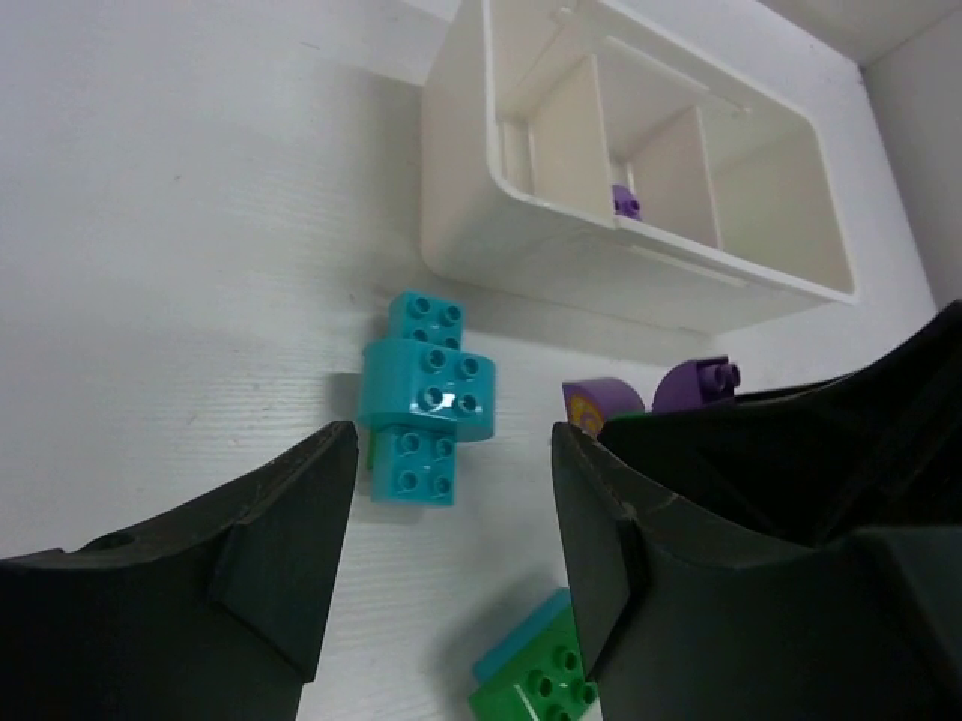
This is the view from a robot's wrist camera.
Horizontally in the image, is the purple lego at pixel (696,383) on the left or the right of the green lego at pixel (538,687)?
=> Right
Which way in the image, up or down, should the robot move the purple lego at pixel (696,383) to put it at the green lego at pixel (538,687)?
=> Down
